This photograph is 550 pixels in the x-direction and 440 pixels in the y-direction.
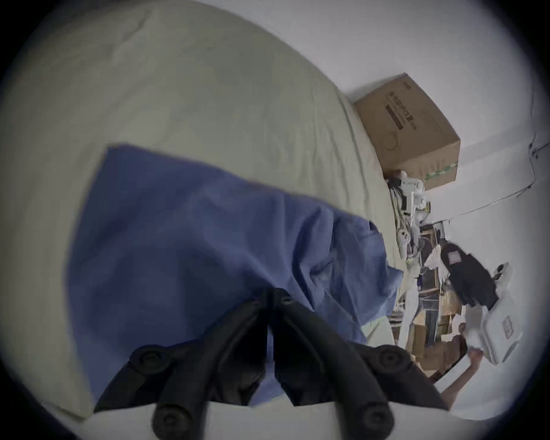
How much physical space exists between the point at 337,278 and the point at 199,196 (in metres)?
0.18

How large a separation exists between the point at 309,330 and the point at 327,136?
1.142 feet

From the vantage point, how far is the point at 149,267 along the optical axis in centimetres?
8.6

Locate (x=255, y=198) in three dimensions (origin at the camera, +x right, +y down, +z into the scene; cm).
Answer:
(-1.7, -2.0, 15.2)

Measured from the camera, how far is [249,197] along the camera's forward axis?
5.82 inches

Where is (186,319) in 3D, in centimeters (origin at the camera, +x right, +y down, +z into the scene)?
(-6.0, 6.8, 9.3)

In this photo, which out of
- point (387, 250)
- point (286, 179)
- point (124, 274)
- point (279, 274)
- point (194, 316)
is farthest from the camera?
point (387, 250)

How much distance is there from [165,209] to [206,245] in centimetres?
3.9

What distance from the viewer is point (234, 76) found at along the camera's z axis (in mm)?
183

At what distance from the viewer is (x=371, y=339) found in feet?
0.91

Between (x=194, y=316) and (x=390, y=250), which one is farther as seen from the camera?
(x=390, y=250)

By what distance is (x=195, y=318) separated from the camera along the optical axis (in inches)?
3.82

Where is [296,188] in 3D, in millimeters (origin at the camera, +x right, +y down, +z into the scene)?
(25, -38, 198)

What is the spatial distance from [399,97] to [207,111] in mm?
1177

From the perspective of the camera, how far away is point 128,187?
3.35 inches

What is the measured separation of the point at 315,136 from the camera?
0.28 m

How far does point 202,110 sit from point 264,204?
0.12 meters

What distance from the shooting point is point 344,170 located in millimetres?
320

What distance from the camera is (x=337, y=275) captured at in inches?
7.81

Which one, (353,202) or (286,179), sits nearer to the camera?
(286,179)

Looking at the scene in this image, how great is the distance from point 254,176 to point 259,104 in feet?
0.41

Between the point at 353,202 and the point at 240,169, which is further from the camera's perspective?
the point at 353,202

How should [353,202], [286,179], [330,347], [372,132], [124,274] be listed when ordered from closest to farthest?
[330,347], [124,274], [286,179], [353,202], [372,132]
